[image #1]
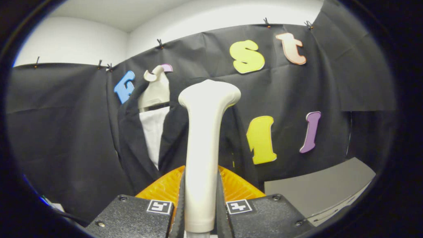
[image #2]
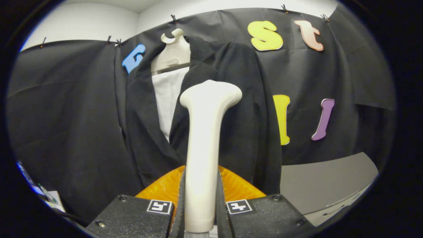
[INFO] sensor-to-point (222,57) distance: 263 millimeters
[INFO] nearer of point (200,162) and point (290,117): Point (200,162)
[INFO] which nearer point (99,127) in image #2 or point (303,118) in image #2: Point (303,118) in image #2
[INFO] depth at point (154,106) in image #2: 319 millimeters
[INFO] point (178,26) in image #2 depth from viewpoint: 713 millimeters
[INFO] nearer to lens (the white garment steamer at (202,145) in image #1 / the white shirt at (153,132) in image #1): The white garment steamer
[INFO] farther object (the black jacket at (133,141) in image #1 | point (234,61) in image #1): Point (234,61) in image #1
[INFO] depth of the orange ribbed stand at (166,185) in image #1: 94 millimeters
